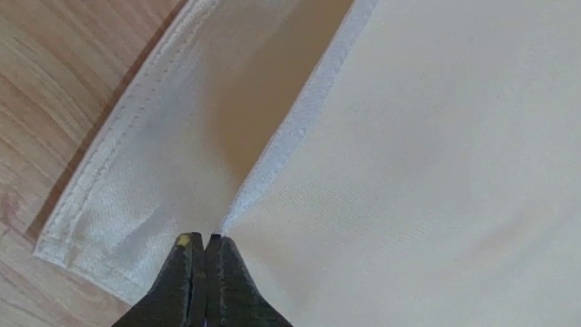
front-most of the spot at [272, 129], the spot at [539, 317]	The spot at [272, 129].
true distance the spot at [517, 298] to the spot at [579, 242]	3.3 cm.
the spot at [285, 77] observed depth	19.8 cm.
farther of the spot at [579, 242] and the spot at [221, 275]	The spot at [579, 242].
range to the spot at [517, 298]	27.3 cm.
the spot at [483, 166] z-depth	24.1 cm.
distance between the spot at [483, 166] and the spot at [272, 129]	8.0 cm.
